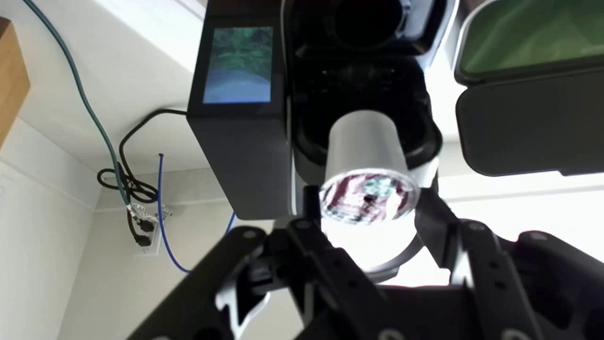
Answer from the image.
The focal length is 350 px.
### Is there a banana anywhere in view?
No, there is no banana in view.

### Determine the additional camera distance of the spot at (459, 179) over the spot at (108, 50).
About 23 cm further away.

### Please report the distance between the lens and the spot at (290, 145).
Maybe 29 cm.

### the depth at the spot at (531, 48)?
Estimated at 40 cm.

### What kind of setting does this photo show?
Indoors, near white walls

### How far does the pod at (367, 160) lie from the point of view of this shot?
Roughly 15 cm.

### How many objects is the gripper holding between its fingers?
The gripper is holding one object.

